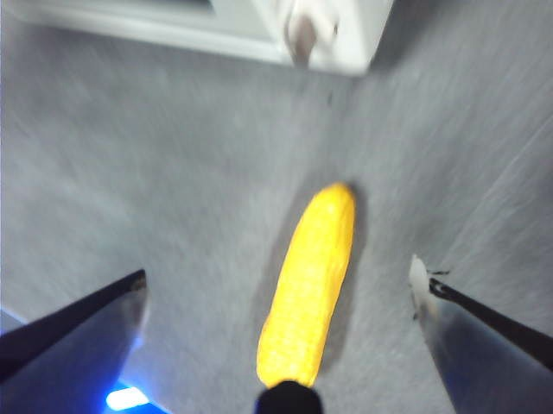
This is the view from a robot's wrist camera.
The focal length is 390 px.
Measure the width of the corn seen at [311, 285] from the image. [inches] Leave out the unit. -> 1.6
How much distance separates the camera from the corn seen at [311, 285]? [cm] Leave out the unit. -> 23.9
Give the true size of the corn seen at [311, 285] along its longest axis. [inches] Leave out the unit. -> 5.1
